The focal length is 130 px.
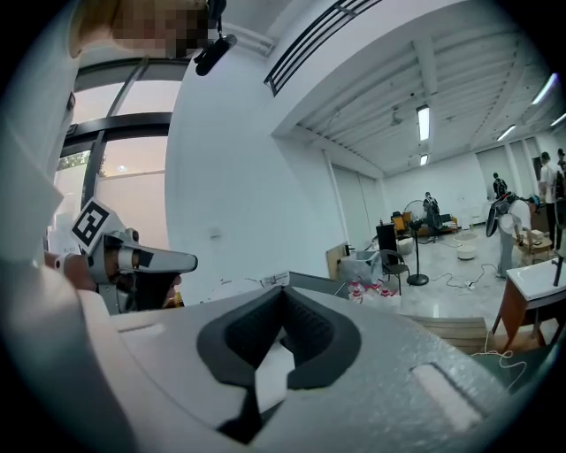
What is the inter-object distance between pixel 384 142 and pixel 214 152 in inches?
134.37

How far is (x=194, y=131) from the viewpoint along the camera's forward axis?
102.1 centimetres

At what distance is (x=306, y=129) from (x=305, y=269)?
2.069 metres

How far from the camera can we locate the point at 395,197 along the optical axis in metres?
4.039

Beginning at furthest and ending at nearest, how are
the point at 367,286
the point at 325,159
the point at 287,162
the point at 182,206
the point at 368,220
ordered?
1. the point at 368,220
2. the point at 325,159
3. the point at 287,162
4. the point at 367,286
5. the point at 182,206

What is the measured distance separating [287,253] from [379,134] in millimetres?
2893

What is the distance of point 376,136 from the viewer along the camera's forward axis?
6.970ft

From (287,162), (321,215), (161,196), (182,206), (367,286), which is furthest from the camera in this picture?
(321,215)

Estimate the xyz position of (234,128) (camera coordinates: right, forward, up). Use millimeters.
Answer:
(-531, 1276, 1059)

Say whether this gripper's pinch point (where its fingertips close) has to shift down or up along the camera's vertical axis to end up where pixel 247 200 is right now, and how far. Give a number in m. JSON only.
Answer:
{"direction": "up", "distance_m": 0.271}

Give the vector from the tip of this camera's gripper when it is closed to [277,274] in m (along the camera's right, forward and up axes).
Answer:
(-0.018, 0.547, -0.211)

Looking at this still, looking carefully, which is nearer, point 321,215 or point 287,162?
point 287,162

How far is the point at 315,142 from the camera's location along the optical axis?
2026 millimetres

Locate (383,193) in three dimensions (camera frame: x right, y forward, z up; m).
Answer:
(3.769, 4.220, 1.099)

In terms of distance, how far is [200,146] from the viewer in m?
1.051

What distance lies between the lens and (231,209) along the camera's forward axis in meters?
1.164

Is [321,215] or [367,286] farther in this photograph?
[321,215]

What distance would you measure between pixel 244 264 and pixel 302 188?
1.186m

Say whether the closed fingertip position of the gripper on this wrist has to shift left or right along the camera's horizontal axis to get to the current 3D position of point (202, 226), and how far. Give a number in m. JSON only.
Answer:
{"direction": "left", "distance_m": 0.650}

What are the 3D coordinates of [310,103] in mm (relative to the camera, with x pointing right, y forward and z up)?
(305, 1124, 1261)

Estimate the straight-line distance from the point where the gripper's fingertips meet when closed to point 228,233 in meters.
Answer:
1.113

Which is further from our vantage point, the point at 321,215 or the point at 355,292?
the point at 321,215

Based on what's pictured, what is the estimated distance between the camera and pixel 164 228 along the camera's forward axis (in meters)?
1.048

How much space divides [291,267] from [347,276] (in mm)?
941

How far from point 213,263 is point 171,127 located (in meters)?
1.342

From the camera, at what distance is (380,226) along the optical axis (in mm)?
2528

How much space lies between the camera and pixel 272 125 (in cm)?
147.7
